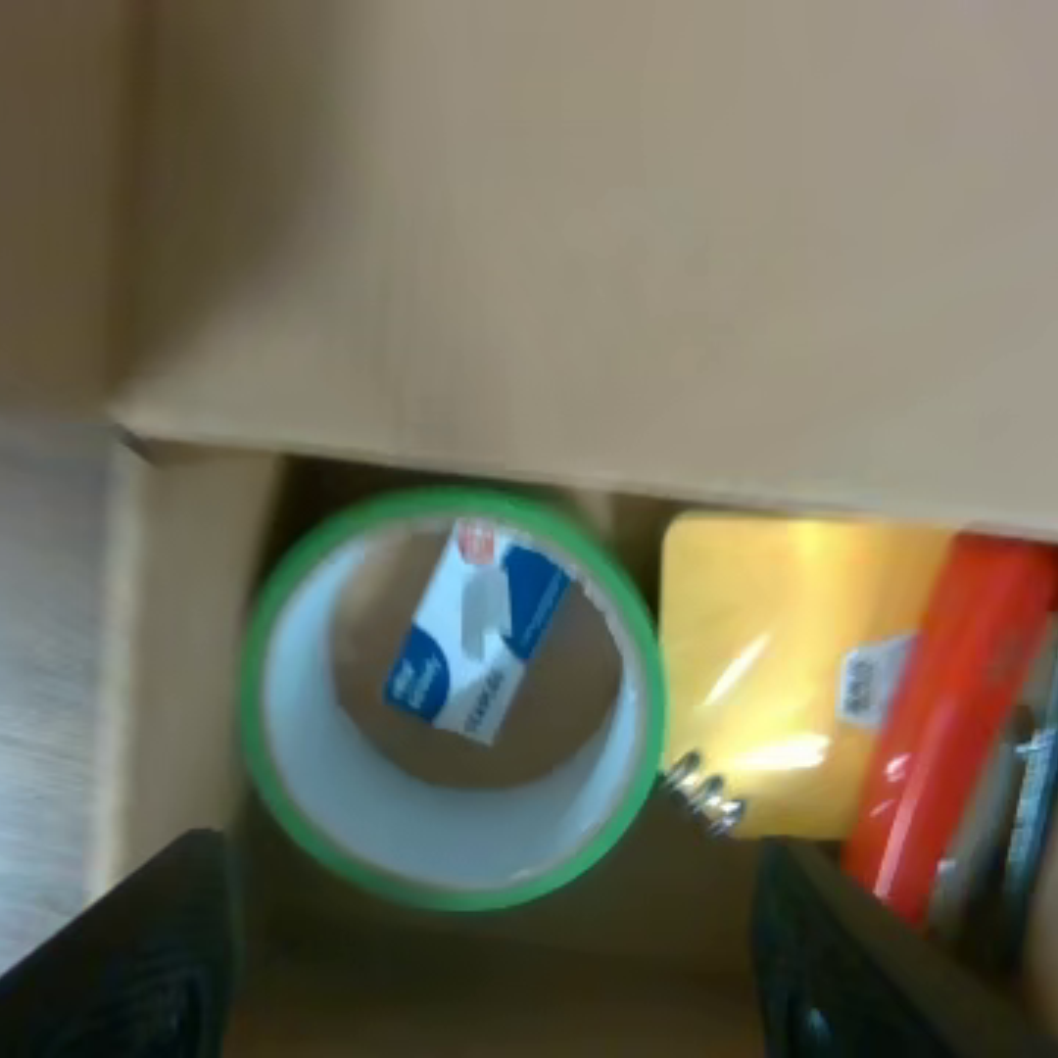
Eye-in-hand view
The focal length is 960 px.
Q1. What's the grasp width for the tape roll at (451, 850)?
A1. ~0.087 m.

